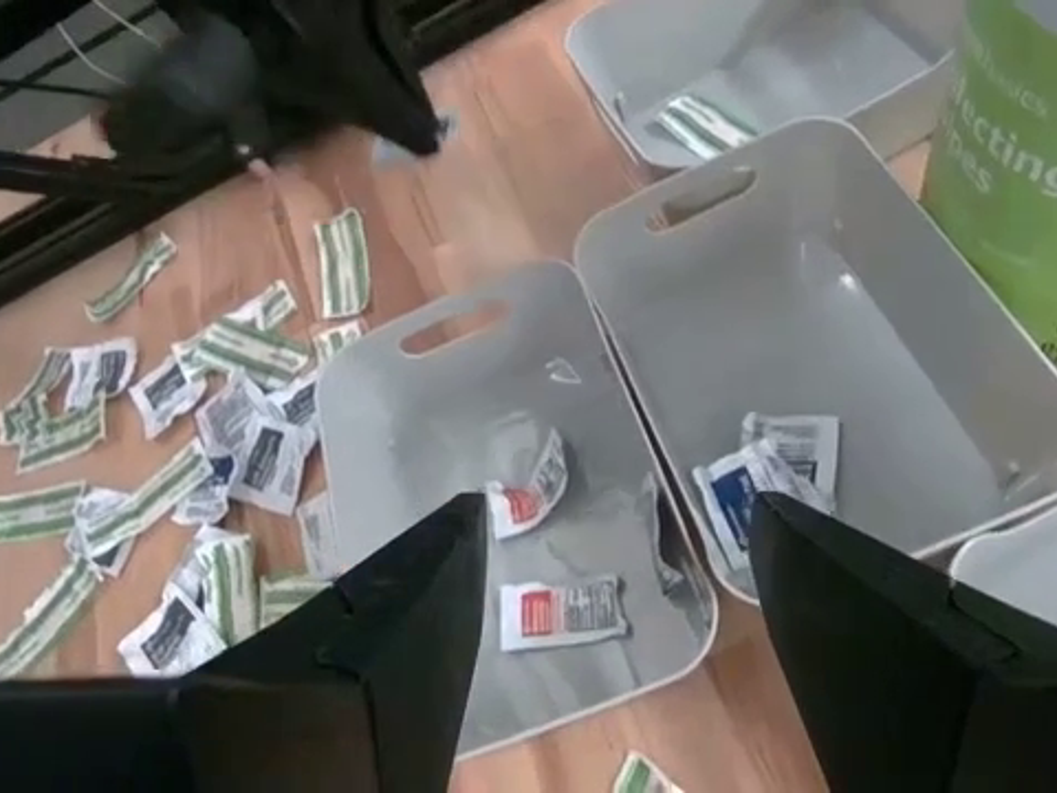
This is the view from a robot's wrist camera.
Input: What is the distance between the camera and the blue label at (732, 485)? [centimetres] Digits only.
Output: 32.7
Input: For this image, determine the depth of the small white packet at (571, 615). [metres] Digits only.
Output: 0.336
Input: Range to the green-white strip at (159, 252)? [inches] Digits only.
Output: 21.4
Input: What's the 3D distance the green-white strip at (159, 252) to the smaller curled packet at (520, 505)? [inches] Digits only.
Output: 14.9
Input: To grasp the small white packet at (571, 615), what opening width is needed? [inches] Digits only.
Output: 1.0
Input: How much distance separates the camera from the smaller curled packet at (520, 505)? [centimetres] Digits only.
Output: 36.6
